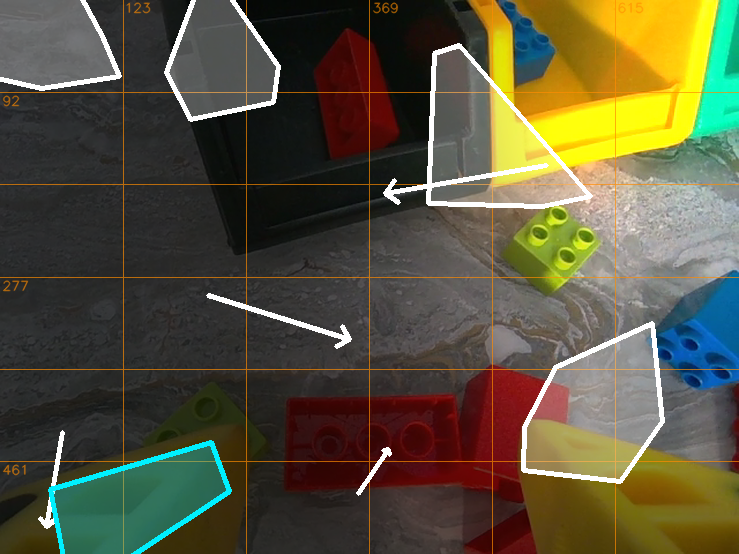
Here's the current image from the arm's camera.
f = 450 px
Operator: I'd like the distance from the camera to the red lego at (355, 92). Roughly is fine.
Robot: Close to 22cm.
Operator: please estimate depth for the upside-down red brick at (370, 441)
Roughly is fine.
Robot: I'd estimate 17cm.
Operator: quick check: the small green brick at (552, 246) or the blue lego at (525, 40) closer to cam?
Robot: The small green brick is closer.
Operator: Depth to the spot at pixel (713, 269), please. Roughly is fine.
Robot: Roughly 24cm.
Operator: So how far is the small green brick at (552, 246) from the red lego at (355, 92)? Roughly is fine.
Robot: About 12cm.
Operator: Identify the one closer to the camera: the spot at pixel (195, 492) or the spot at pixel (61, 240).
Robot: Closer: the spot at pixel (195, 492)
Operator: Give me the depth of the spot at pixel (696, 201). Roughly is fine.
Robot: The depth is 26cm.
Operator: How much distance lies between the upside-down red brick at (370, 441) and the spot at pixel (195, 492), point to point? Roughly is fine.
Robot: Close to 11cm.
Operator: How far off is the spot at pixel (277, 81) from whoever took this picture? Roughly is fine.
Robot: Depth: 26cm.
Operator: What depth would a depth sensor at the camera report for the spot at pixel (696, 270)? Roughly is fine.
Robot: Somewhere near 24cm.
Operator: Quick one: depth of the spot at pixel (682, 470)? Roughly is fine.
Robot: I'd estimate 7cm.
